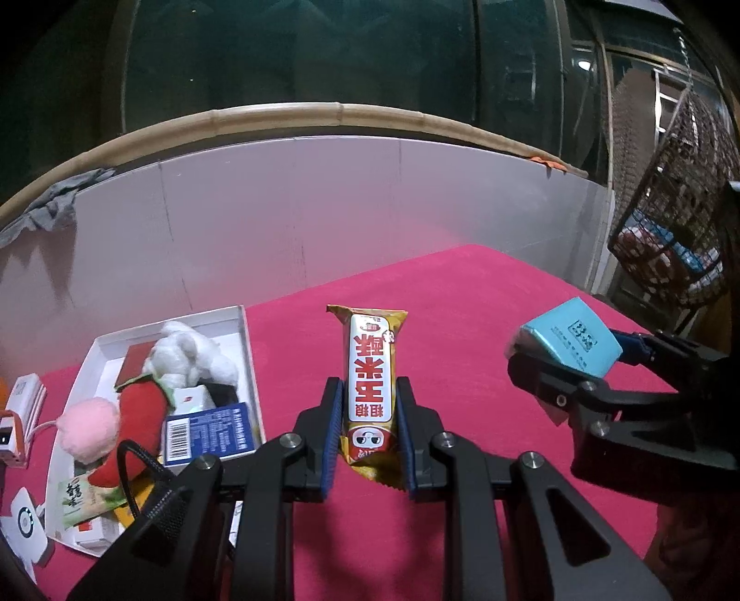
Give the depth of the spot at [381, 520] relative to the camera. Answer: 0.18 m
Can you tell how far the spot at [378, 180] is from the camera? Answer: 0.45 m
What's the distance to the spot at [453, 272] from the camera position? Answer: 0.53 m
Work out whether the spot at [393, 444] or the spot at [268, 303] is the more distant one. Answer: the spot at [268, 303]
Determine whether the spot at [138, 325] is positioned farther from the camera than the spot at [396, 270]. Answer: no
